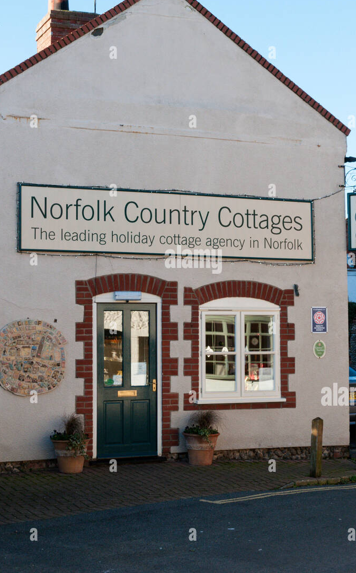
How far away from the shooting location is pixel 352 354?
27406 mm

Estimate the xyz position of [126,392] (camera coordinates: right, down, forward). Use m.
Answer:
(-0.82, 1.70, 12.63)

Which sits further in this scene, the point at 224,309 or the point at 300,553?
the point at 224,309

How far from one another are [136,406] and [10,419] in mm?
2033

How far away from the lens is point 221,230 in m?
13.2

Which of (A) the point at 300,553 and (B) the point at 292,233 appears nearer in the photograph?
(A) the point at 300,553

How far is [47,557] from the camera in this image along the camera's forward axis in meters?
7.31

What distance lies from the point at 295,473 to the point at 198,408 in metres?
1.95

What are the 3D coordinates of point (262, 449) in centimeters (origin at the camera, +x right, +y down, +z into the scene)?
(143, 277, 1330)

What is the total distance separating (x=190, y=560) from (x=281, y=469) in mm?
5503

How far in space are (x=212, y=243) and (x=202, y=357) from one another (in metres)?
1.91

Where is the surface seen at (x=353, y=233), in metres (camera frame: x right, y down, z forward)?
(3.29, -1.00, 14.63)

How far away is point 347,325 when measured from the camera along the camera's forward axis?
1385 cm

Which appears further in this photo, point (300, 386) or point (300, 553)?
point (300, 386)

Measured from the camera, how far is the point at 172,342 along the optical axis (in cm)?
1285

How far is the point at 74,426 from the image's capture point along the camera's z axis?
1187 centimetres

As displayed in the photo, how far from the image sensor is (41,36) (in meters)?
15.2

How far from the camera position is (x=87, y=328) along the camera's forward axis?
12.3 meters

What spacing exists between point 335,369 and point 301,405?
36.6 inches

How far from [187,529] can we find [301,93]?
8.49 m

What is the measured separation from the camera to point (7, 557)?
24.1ft
